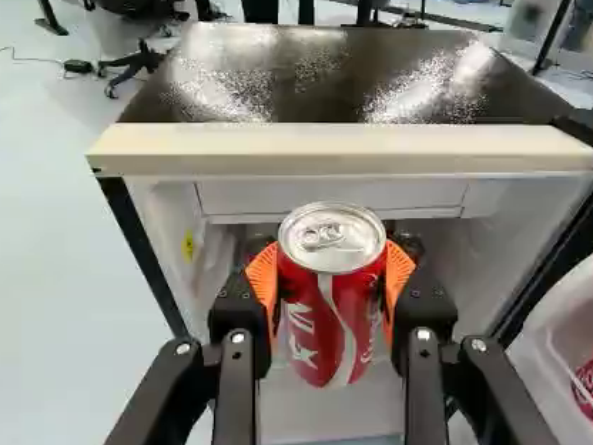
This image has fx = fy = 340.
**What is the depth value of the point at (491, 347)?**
12.1 centimetres

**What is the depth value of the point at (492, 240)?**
44.6 centimetres

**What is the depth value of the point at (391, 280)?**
15.8 centimetres

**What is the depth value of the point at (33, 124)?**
191.7 centimetres

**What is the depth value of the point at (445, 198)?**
41.4 centimetres

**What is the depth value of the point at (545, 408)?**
32.3 centimetres

